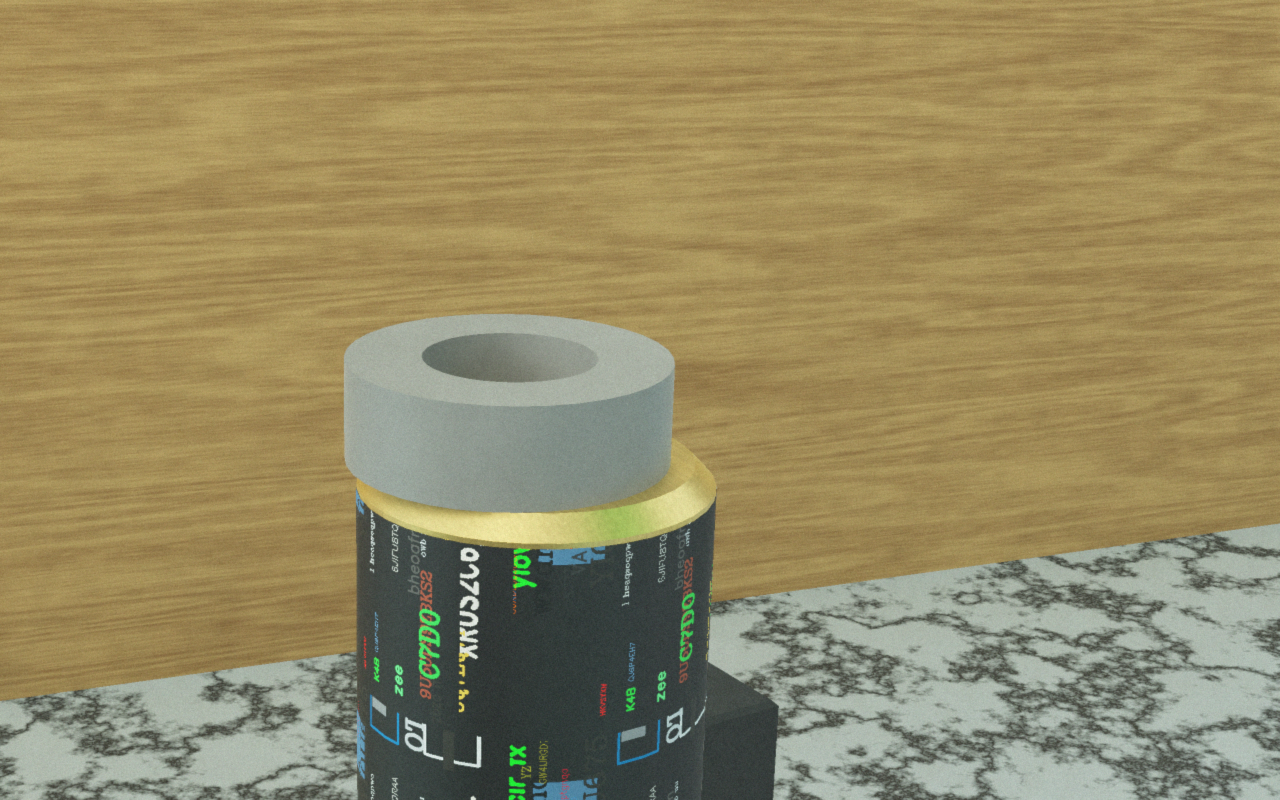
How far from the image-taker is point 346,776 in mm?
2814

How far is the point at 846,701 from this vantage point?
3093mm

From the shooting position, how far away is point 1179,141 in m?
3.55

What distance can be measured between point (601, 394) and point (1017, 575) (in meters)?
3.31

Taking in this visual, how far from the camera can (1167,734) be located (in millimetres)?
3027

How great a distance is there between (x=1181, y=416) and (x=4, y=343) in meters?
2.02

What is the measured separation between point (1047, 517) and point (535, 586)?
11.123ft

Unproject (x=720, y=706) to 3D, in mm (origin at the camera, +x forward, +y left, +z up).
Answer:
(1459, -56, -212)

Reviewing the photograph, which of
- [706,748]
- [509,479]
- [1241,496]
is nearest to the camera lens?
[509,479]

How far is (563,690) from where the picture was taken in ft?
1.20

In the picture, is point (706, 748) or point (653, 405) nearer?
point (653, 405)

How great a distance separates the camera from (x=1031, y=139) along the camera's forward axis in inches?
134.87

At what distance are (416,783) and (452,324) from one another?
0.09 m

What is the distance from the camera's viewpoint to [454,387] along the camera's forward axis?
14.25 inches

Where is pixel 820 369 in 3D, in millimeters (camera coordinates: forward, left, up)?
(3389, -291, 49)

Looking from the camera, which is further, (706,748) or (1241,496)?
(1241,496)

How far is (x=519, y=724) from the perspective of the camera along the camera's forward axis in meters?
0.37

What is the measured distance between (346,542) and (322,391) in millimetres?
241

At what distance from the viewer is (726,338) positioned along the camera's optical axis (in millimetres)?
3302

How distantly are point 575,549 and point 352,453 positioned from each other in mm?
46

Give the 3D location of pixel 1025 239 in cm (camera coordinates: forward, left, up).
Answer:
(347.8, -63.7, 26.5)

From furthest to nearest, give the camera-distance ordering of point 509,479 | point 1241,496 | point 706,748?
1. point 1241,496
2. point 706,748
3. point 509,479

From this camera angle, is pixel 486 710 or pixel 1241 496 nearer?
pixel 486 710
